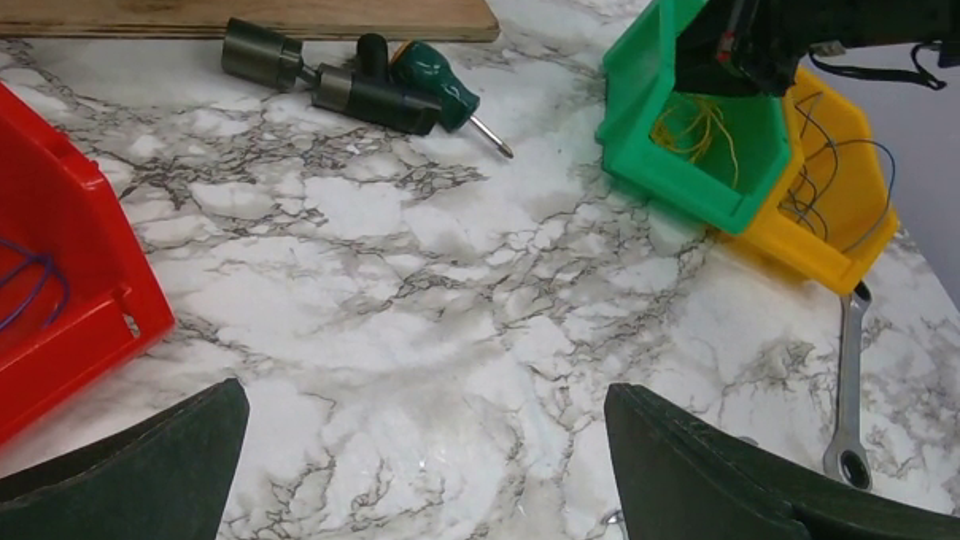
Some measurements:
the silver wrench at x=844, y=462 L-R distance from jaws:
right by 28.6 centimetres
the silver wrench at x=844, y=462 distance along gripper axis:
12.6 centimetres
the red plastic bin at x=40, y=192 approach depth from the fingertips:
9.6 centimetres
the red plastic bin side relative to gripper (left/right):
left
